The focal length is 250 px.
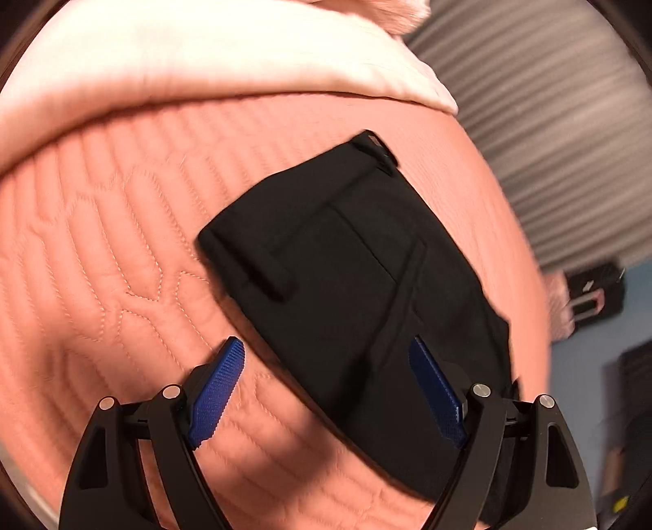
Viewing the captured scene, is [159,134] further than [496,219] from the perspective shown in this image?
No

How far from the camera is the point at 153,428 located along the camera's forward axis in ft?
0.162

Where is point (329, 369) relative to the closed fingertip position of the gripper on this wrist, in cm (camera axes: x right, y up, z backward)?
(0.1, -1.8, -0.1)

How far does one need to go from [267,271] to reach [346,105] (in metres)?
0.275

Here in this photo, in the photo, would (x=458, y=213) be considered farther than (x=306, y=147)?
Yes

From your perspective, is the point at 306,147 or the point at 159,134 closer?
the point at 159,134

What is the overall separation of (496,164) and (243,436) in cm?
168.5

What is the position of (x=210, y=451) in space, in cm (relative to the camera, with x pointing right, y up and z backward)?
(-5.9, -8.9, -9.4)

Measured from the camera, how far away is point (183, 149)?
0.133 metres

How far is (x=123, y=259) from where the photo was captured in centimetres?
9.8

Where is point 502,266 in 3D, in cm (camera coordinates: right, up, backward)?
(39.4, 1.6, -46.9)

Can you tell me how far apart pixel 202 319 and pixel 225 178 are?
3.60 inches

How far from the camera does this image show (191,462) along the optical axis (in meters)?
0.043

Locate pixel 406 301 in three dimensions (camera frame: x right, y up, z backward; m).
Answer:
(0.058, -0.020, -0.179)

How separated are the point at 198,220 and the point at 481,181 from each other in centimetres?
78.0

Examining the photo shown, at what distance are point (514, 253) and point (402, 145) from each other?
0.573 metres

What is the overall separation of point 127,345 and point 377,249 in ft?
0.547

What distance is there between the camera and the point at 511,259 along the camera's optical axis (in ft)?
1.837

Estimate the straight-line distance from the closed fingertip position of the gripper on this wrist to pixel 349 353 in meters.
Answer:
0.020

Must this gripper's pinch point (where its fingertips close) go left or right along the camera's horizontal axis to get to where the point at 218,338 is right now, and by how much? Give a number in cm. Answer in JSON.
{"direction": "left", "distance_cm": 5.6}

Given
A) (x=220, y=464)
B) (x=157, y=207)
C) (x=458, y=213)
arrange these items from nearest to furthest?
(x=220, y=464), (x=157, y=207), (x=458, y=213)

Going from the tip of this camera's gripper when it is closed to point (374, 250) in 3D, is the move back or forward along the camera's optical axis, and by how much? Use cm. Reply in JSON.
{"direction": "forward", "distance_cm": 4.4}

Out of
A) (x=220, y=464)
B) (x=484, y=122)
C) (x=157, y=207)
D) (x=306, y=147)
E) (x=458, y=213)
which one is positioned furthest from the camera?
(x=484, y=122)

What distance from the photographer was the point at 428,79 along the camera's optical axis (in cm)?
61.6

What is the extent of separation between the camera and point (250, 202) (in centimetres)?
12.9

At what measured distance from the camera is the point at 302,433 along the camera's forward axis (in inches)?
4.91

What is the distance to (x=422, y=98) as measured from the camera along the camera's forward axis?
48.7 cm
